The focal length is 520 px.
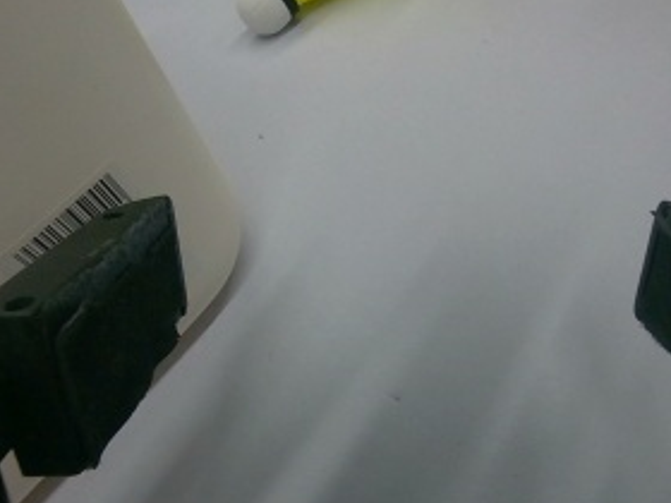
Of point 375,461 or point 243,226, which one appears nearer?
point 375,461

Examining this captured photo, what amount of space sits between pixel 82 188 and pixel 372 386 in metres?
0.081

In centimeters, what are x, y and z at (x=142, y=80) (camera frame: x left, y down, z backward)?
(4.5, -4.0, -12.5)

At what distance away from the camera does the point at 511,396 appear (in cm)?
12.1

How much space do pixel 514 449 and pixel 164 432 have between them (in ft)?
0.300

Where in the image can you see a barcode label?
[63,221]

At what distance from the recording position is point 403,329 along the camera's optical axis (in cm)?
14.1

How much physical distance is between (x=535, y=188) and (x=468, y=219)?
23 millimetres

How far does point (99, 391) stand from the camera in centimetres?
7.4

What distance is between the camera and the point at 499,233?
0.492 feet

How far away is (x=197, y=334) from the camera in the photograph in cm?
16.1

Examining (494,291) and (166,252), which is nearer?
(166,252)

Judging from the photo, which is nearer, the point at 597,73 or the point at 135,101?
the point at 135,101

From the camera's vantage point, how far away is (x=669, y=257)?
0.079m

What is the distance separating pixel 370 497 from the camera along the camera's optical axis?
118mm

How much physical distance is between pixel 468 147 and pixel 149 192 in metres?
0.104

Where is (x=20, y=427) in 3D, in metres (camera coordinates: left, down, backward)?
(0.040, 0.023, -0.070)

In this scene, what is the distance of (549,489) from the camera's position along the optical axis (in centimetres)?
10.6
